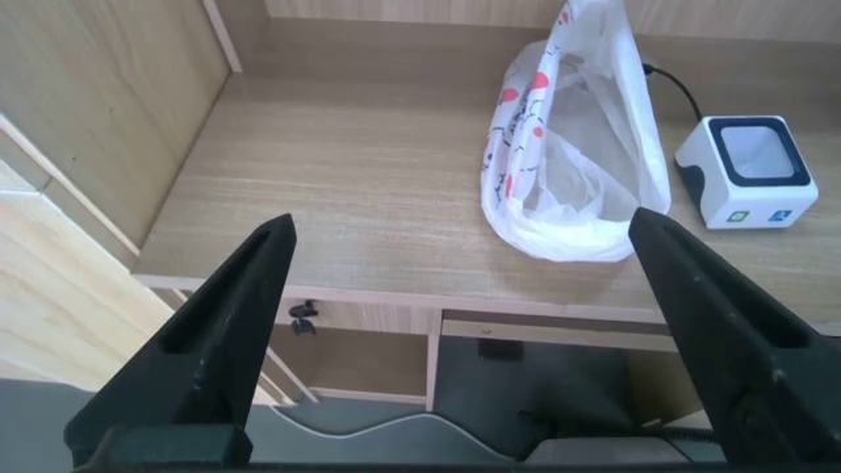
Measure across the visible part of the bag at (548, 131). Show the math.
True span ≈ 17.2 cm
Opposite edges: (488, 131), (657, 131)
Span in pixels = 657 - 488 = 169 px
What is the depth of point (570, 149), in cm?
51.6
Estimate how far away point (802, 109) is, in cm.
58.6
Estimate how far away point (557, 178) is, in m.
0.502
